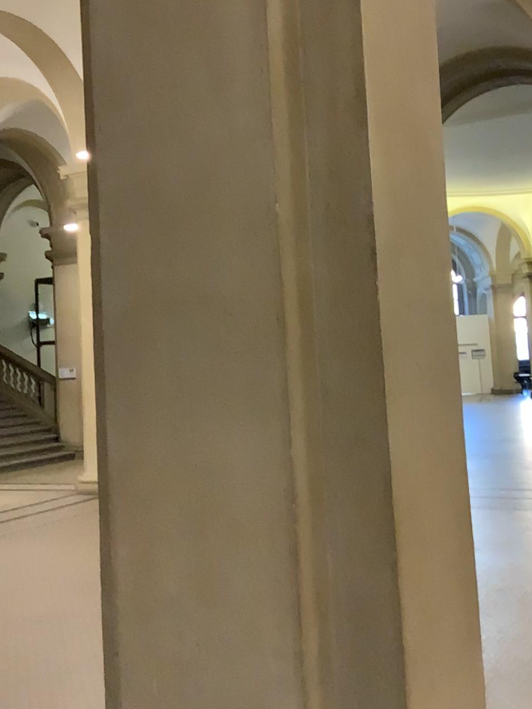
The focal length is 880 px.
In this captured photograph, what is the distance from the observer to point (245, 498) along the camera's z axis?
214 centimetres

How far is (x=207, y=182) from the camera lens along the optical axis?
2180 millimetres

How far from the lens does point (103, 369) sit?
2.37 metres

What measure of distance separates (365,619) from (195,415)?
645 mm

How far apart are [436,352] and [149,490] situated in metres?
0.90

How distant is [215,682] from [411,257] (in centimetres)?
121

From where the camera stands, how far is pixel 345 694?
216 centimetres

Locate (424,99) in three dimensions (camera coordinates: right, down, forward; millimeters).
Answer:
(455, -733, 2477)

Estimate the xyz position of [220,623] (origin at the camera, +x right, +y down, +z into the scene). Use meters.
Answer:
(-0.11, 0.64, 2.19)

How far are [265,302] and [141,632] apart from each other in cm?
89

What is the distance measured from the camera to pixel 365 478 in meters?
2.20

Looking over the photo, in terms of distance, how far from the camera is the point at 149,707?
2284 millimetres

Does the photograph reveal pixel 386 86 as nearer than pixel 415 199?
Yes

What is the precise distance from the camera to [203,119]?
2185 millimetres

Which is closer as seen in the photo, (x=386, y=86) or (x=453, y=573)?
(x=386, y=86)

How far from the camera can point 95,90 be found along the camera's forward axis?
2.33 metres

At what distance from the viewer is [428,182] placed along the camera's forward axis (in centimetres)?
254

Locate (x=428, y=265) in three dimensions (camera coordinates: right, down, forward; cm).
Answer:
(47, -26, 253)

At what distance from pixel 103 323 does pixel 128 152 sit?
0.46m

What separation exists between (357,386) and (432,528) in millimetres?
508
